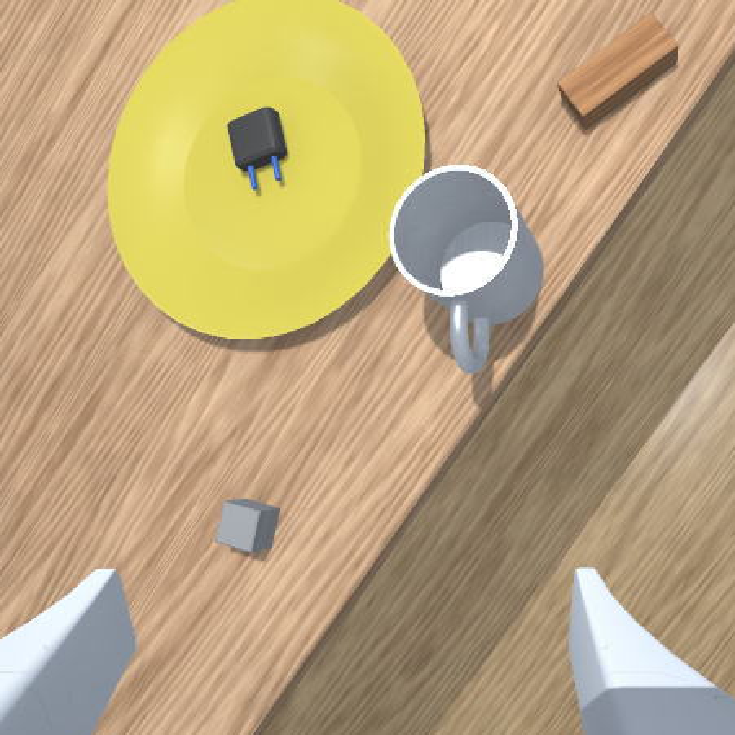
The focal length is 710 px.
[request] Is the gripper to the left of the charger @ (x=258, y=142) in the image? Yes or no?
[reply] No
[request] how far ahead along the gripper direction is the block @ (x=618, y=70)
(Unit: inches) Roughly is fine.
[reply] About 15 in, forward only.
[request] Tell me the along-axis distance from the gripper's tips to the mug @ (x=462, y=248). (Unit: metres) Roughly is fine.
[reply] I'd say 0.37 m.
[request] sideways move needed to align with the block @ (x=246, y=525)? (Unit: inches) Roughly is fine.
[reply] Something like 5 in left.
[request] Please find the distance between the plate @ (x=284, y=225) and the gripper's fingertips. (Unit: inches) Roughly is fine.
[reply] Roughly 17 in.
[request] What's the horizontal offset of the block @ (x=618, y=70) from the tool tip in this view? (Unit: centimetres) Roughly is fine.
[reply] Close to 11 cm right.
